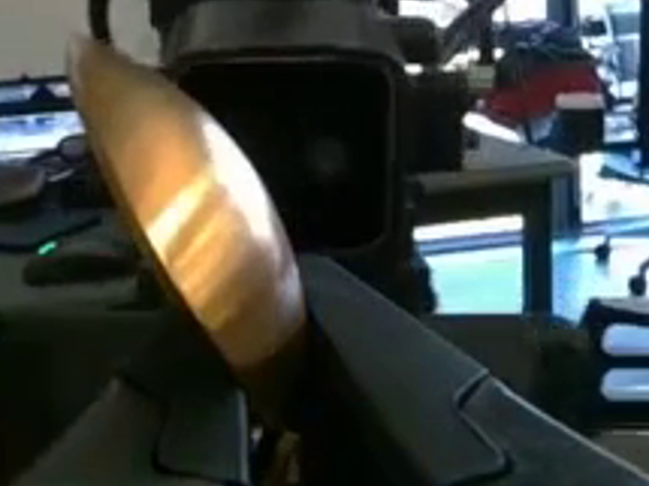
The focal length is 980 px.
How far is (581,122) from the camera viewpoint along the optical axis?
7.763 ft

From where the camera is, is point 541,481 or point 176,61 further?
point 176,61

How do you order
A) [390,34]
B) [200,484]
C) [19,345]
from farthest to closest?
[390,34]
[19,345]
[200,484]

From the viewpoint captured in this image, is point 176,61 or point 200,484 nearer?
point 200,484

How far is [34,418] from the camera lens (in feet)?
0.545

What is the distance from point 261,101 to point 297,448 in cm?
10.7

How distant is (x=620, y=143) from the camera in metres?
2.402

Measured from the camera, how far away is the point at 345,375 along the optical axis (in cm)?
7.9

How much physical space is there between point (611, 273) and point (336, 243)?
3.444m

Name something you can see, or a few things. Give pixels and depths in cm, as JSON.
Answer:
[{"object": "gold spoon", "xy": [185, 233], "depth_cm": 8.1}]

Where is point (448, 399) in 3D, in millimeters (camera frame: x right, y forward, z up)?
(9, 74, -11)

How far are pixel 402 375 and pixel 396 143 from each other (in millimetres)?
122

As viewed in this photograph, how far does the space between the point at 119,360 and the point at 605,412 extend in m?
0.090

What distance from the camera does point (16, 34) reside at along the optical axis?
295.3 centimetres

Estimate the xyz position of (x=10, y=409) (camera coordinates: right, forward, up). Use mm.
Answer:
(-54, 167, -28)

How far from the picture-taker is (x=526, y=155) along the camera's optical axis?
112.2 centimetres

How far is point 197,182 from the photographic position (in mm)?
83

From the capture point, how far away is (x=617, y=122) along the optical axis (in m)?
2.443
